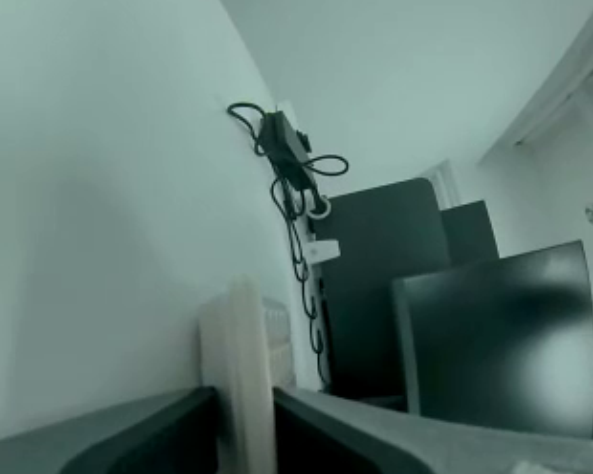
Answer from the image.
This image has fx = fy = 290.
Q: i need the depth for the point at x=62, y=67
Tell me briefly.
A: About 0.063 m.
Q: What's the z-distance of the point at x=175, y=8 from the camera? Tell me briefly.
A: 0.158 m, roughly.
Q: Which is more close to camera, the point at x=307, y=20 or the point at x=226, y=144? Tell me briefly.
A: The point at x=226, y=144.
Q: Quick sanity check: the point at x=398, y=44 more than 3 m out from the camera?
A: No
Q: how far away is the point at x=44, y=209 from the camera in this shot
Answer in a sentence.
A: That's 0.053 m.
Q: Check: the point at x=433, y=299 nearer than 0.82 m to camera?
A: Yes
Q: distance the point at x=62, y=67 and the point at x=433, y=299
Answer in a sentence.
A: My estimate is 0.389 m.
